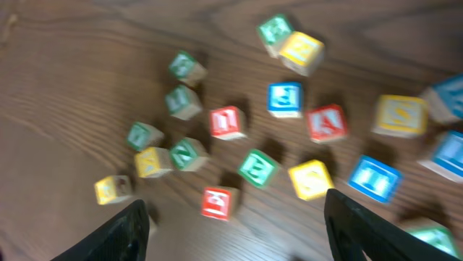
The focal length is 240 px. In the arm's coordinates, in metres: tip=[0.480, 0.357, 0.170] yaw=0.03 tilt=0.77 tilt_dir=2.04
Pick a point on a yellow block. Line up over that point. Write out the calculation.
Yellow block: at (309, 174)
Spot straight below the gripper: (290, 200)
Gap right in the picture ≈ 0.023 m
Gap up in the picture ≈ 0.024 m
Picture right, in the arm's axes = (cos(yaw), sin(yaw)) = (cos(0.03), sin(0.03)) = (1.000, 0.030)
Picture up, in the arm's axes = (-sin(yaw), cos(yaw)) = (-0.030, 1.000)
Move = gap right × picture right + gap up × picture up = 0.023 × (1.000, 0.030) + 0.024 × (-0.030, 1.000) = (0.022, 0.025) m
Target = tip + move = (0.480, 0.357) + (0.022, 0.025) = (0.502, 0.382) m
Distance to move = √(0.022² + 0.025²) = 0.033 m
Lined up to begin with (within 0.02 m)? 0.033 ≥ 0.02, so no
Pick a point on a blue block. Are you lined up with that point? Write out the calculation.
Blue block: at (375, 180)
Spot straight below the gripper: (290, 200)
Gap right in the picture ≈ 0.077 m
Gap up in the picture ≈ 0.019 m
Picture right, in the arm's axes = (cos(yaw), sin(yaw)) = (cos(0.03), sin(0.03)) = (1.000, 0.030)
Picture up, in the arm's axes = (-sin(yaw), cos(yaw)) = (-0.030, 1.000)
Move = gap right × picture right + gap up × picture up = 0.077 × (1.000, 0.030) + 0.019 × (-0.030, 1.000) = (0.076, 0.021) m
Target = tip + move = (0.480, 0.357) + (0.076, 0.021) = (0.556, 0.378) m
Distance to move = √(0.076² + 0.021²) = 0.079 m
Lined up (within 0.02 m)? 0.079 ≥ 0.02, so no
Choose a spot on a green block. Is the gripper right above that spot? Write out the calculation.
Green block: at (257, 170)
Spot straight below the gripper: (290, 200)
Gap right in the picture ≈ -0.026 m
Gap up in the picture ≈ 0.030 m
Picture right, in the arm's axes = (cos(yaw), sin(yaw)) = (cos(0.03), sin(0.03)) = (1.000, 0.030)
Picture up, in the arm's axes = (-sin(yaw), cos(yaw)) = (-0.030, 1.000)
Move = gap right × picture right + gap up × picture up = -0.026 × (1.000, 0.030) + 0.030 × (-0.030, 1.000) = (-0.027, 0.029) m
Target = tip + move = (0.480, 0.357) + (-0.027, 0.029) = (0.453, 0.386) m
Distance to move = √((-0.027)² + 0.029²) = 0.040 m
Lined up (within 0.02 m)? 0.040 ≥ 0.02, so no
